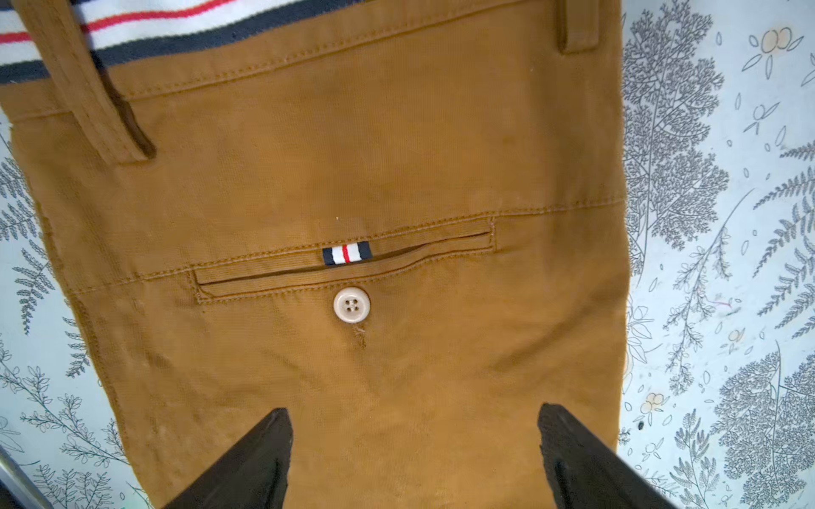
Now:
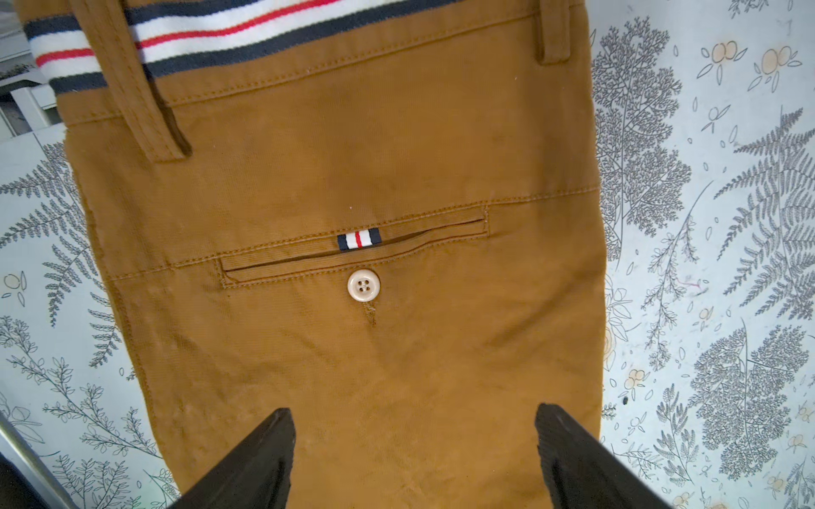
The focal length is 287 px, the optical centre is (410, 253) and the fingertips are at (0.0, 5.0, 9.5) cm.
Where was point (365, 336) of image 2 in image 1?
[354, 359]
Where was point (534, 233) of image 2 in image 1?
[547, 249]
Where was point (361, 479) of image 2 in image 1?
[350, 506]
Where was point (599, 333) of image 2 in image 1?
[618, 361]
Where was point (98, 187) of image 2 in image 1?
[51, 192]
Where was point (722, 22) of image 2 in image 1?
[776, 5]
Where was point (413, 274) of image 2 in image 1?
[407, 293]
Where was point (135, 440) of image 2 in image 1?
[116, 452]
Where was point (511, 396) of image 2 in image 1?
[516, 425]
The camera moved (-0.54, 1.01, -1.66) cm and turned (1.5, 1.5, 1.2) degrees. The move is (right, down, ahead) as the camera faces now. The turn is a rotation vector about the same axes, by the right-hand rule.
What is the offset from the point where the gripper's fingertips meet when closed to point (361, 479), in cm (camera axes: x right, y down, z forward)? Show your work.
Same point in image 1: (350, 506)
Lens distortion: small
Corrected for the turn = (350, 506) rotated by (-1.5, -1.5, -1.2) degrees = (346, 523)
Shift in y = 523 - 479 = 44 px
Pixels from centre = 523 - 253 = 270 px
Depth = (focal length × move down - pixels from centre × move ahead) / shift = (287 × 1.01 - 270 × (-1.66)) / 44 = (289.87 - (-448.2)) / 44 = 738.07 / 44 = 16.8 cm
Right of the camera ≈ -2.9 cm
Down from the camera ≈ 12.4 cm
Offset = (right, down, depth) - fingertips = (-2.9, 12.4, 16.8) - (0.0, 5.0, 9.5) = (-2.9, 7.4, 7.3) cm
Between the fingers? no
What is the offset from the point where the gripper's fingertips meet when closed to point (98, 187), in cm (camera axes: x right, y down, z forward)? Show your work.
Same point in image 1: (51, 192)
Lens distortion: small
Corrected for the turn = (51, 192) rotated by (-1.5, -1.5, -1.2) degrees = (32, 206)
Shift in x = 32 - 98 = -66 px
Pixels from centre = 32 - 410 = -378 px
Depth = (focal length × move right - pixels from centre × move ahead) / shift = (287 × (-0.54) - (-378) × (-1.66)) / (-66) = (-154.98 - 627.48) / (-66) = -782.46 / (-66) = 11.9 cm
Right of the camera = (x - centre x) × depth / focal length = (98 - 410) × 11.9 / 287 = -12.9 cm
Down from the camera = (y - centre y) × depth / focal length = (187 - 253) × 11.9 / 287 = -2.7 cm
Offset = (right, down, depth) - fingertips = (-12.9, -2.7, 11.9) - (0.0, 5.0, 9.5) = (-12.9, -7.7, 2.4) cm
Between the fingers? no
